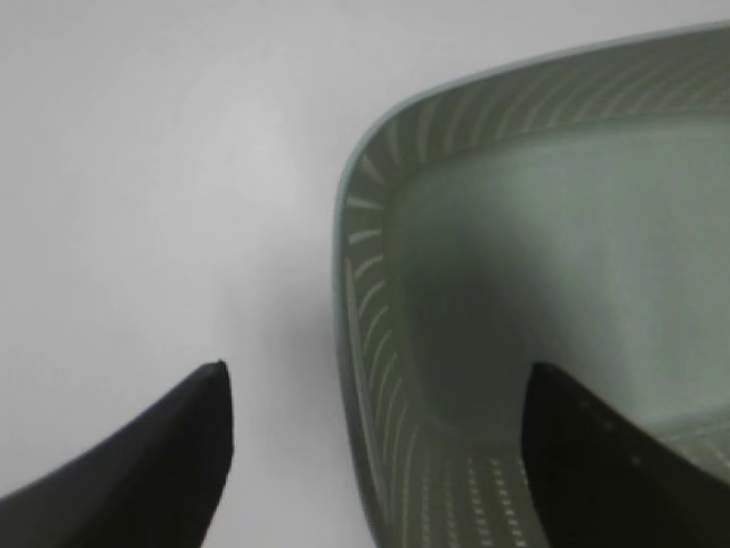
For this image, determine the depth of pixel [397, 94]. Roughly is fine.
Roughly 22 centimetres.
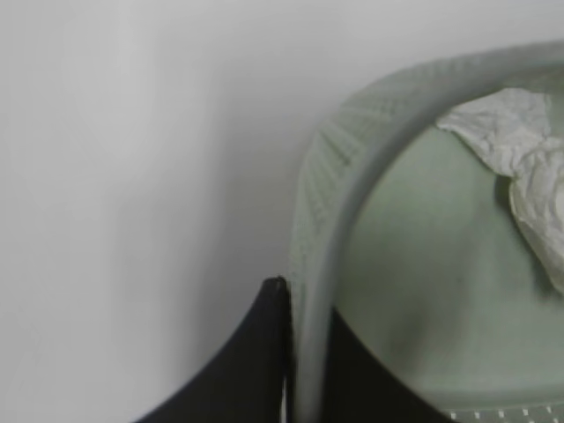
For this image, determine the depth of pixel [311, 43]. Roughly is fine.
Roughly 19 centimetres.
